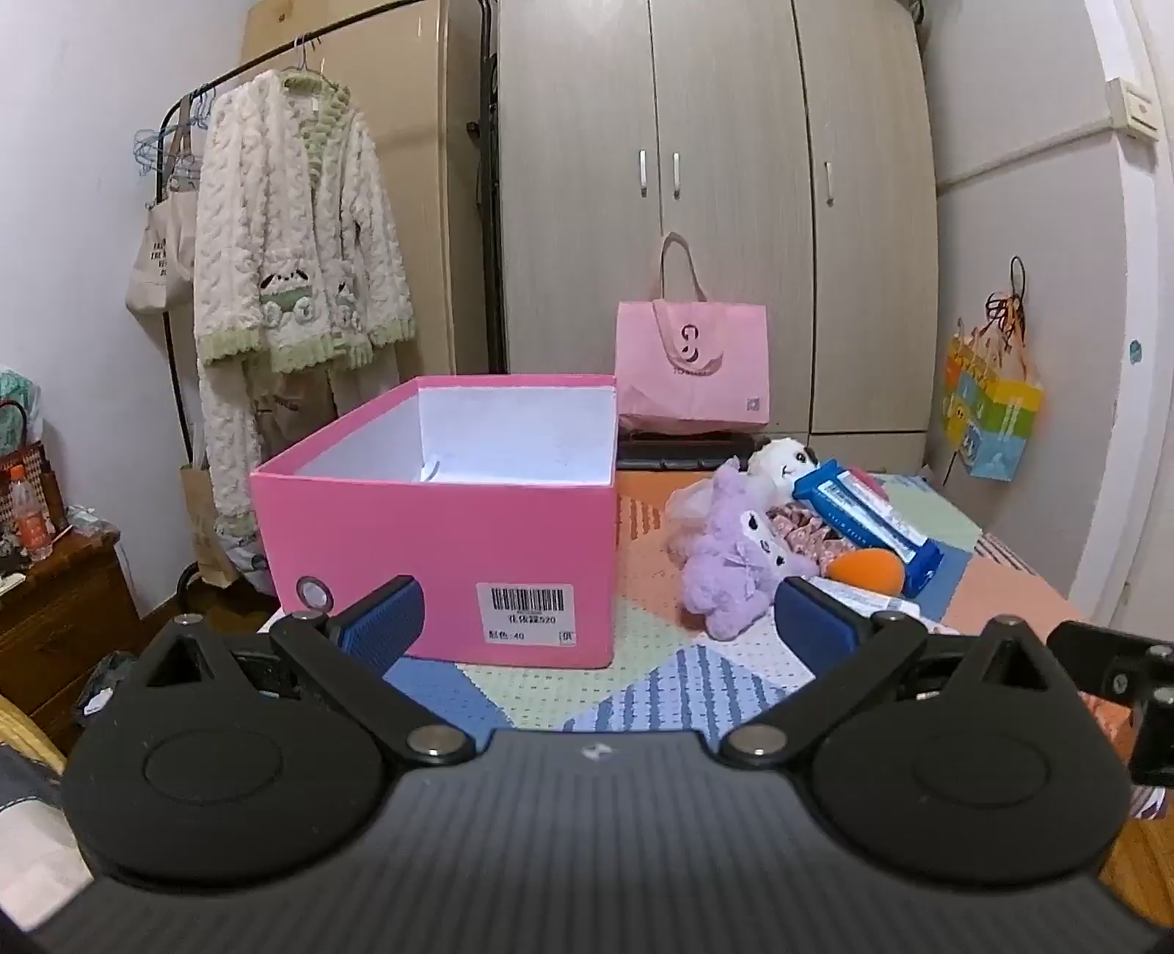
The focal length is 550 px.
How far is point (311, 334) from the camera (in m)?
0.956
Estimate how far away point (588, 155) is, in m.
1.082
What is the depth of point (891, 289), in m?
1.132
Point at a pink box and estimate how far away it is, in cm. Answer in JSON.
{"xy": [478, 488], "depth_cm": 25.6}
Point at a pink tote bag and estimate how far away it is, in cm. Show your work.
Location: (690, 362)
Opposite edges: (616, 334), (767, 331)
Span in the image = √((767 − 616)² + (334 − 331)²) = 151 px
True span ≈ 31.5 cm
Depth = focal length × true span / span in the image = 550 × 31.5 / 151 = 114.7 cm
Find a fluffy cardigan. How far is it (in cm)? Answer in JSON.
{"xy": [299, 263], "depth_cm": 91.1}
